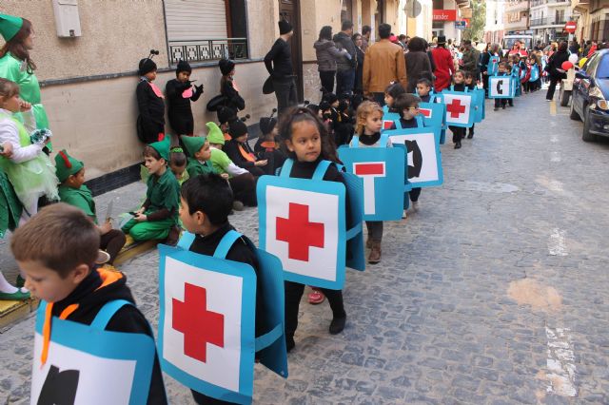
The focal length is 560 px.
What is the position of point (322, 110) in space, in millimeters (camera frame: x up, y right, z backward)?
(1362, 261, -8336)

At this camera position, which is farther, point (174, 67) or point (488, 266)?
point (174, 67)

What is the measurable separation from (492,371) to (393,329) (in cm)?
71

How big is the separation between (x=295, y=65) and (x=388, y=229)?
8.68 metres

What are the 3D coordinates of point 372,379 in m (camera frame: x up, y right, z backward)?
(-0.99, 0.38, -3.12)

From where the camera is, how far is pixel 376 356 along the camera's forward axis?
3.35 metres

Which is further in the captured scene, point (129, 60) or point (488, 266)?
point (129, 60)

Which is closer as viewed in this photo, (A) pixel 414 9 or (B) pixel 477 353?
(B) pixel 477 353

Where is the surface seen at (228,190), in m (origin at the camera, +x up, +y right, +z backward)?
(0.05, -0.33, -2.47)

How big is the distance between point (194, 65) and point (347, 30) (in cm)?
379

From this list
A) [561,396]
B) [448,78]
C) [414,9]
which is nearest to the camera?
[561,396]

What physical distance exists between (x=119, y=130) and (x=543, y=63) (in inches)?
909

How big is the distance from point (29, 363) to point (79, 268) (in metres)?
2.07

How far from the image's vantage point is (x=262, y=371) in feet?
10.7

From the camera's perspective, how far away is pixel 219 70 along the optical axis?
372 inches

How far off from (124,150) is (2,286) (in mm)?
3755

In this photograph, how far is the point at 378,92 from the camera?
31.2ft

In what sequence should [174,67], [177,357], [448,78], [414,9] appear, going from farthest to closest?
1. [414,9]
2. [448,78]
3. [174,67]
4. [177,357]

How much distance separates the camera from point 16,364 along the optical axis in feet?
11.1

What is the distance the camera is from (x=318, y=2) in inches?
526

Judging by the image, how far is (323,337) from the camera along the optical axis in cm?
362

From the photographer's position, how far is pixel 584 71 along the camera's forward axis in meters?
11.7

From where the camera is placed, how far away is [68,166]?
443 cm
